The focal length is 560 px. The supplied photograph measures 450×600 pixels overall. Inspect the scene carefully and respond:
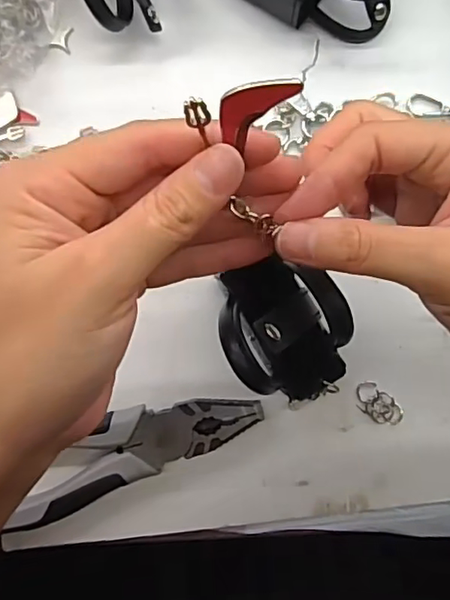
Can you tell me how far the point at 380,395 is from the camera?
306 mm

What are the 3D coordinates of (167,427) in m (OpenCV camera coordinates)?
(-0.029, 0.067, 0.292)

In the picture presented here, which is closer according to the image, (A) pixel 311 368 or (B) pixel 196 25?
(A) pixel 311 368

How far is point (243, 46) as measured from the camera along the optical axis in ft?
1.021

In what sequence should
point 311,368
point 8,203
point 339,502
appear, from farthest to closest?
1. point 339,502
2. point 311,368
3. point 8,203

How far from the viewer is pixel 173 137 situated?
170 millimetres

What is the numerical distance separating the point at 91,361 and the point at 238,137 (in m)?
0.080

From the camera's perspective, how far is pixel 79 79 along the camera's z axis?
12.32 inches

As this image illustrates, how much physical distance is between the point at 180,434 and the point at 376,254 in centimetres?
15.8

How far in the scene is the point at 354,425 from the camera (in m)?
0.305

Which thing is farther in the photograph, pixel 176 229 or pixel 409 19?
pixel 409 19

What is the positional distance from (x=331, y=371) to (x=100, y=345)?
0.120 metres

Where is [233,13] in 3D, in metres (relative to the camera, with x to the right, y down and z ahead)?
(0.005, -0.159, 0.310)

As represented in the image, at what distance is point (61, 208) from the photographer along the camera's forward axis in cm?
16.7

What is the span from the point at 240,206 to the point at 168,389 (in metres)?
0.144

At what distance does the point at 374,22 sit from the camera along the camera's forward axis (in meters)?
0.301

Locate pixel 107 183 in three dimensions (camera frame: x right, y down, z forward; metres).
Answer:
(-0.036, -0.035, 0.171)

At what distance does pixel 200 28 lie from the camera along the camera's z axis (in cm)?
31.2

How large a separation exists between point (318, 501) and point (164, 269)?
0.171 meters

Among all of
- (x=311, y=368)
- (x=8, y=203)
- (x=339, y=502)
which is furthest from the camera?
(x=339, y=502)

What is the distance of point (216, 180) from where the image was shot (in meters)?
0.168

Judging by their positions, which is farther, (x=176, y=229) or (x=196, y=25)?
(x=196, y=25)

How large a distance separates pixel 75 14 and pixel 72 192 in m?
0.191
